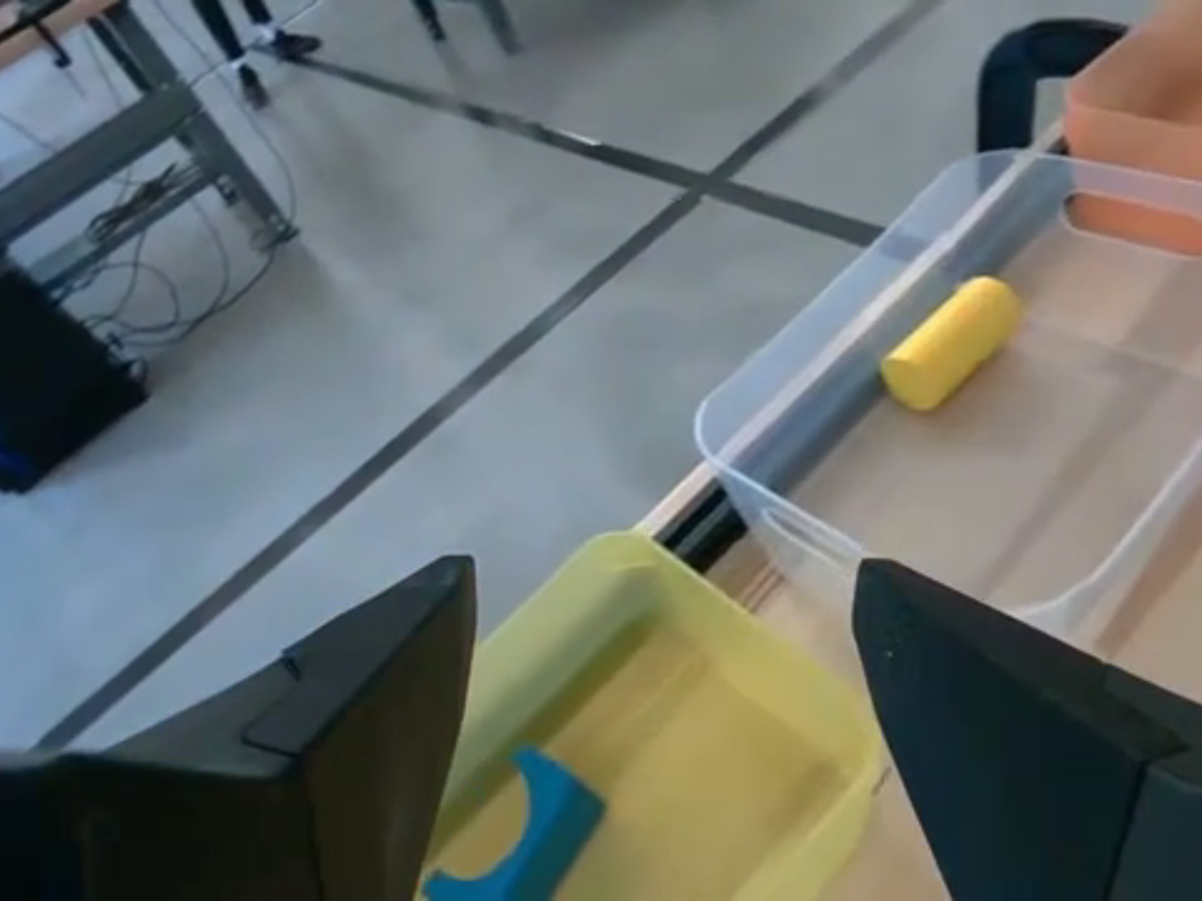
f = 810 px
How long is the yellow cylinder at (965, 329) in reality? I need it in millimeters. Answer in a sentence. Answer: Along its longest axis, the yellow cylinder at (965, 329) measures 69 mm.
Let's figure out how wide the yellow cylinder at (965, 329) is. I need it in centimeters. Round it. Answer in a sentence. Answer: The width of the yellow cylinder at (965, 329) is 3 cm.
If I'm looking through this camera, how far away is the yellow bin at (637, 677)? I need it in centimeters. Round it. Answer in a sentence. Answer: The yellow bin at (637, 677) has a depth from the camera of 33 cm.
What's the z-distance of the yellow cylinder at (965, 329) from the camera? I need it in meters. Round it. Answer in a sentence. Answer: In this image, the depth of the yellow cylinder at (965, 329) is roughly 0.35 m.
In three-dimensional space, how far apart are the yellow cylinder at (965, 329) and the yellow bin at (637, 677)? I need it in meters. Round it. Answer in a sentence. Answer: As the crow flies, the yellow cylinder at (965, 329) to the yellow bin at (637, 677) is 0.21 m.
